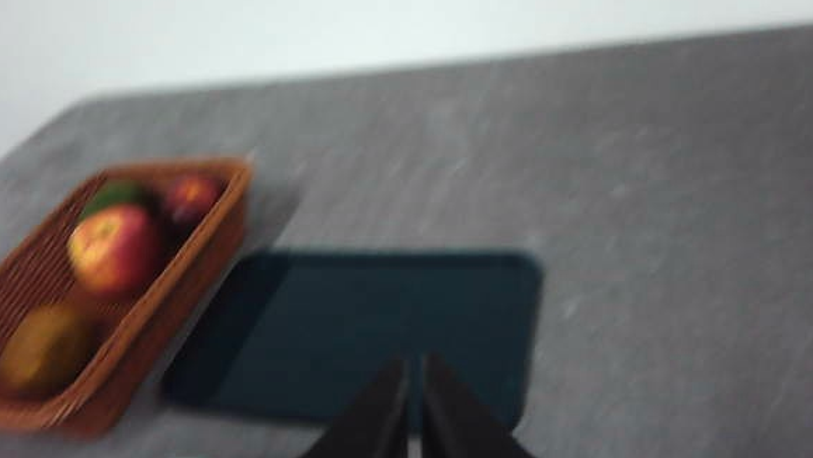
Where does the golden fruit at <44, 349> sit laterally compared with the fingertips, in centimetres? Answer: left: 27
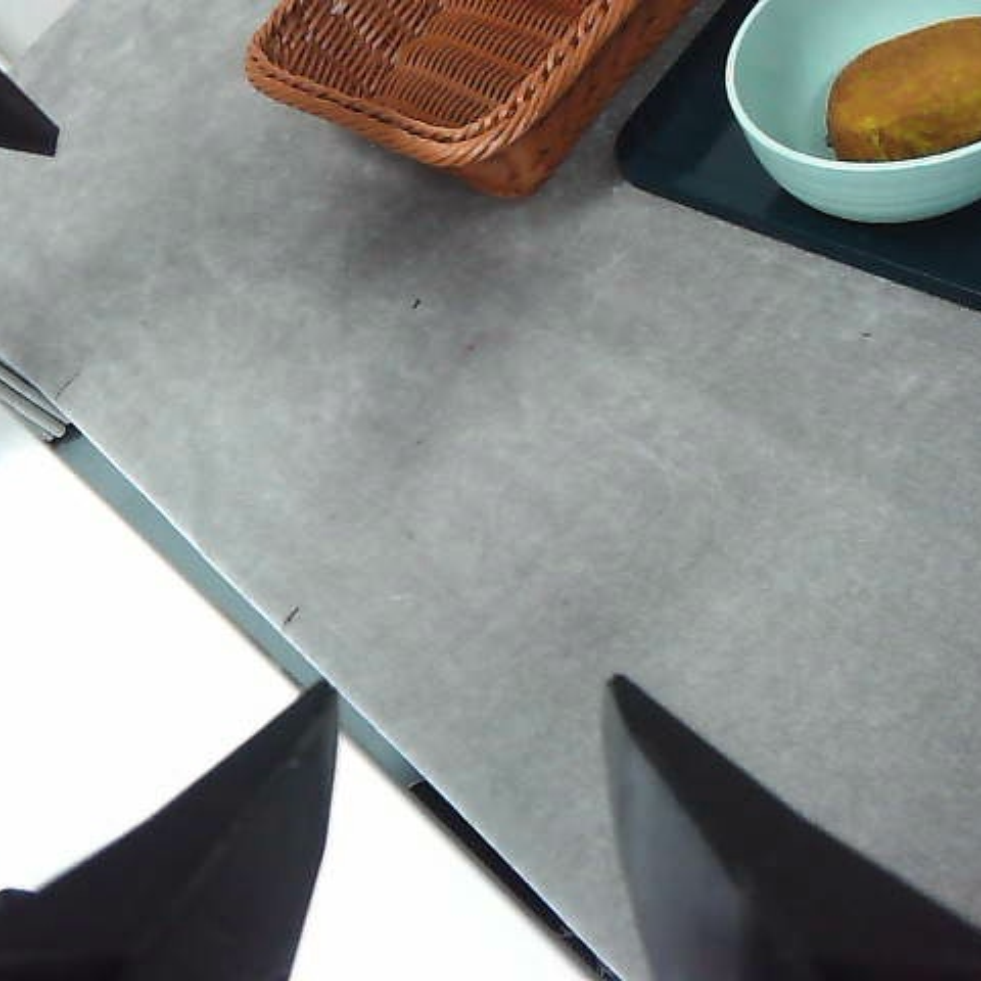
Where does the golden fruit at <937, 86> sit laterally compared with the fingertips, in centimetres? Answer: right: 16
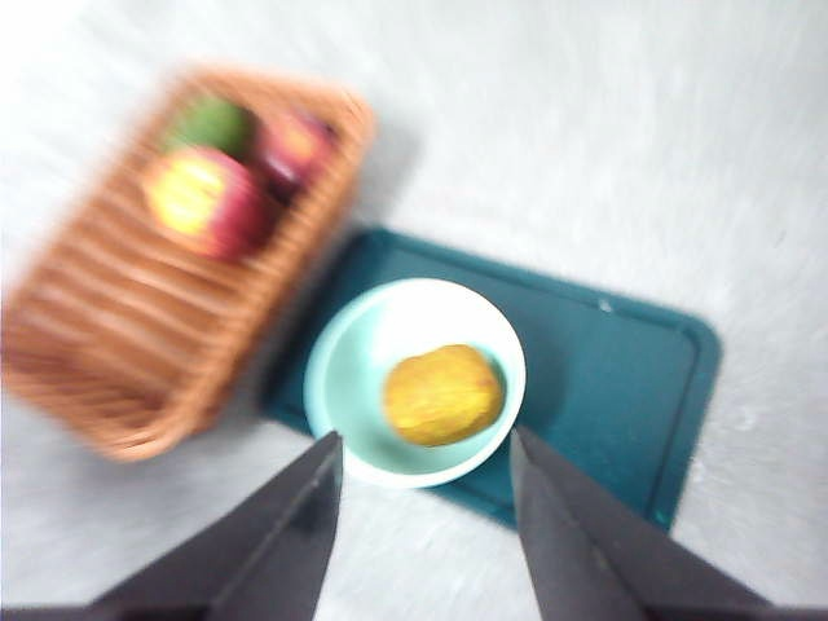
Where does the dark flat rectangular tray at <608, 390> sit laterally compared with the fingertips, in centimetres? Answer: right: 11
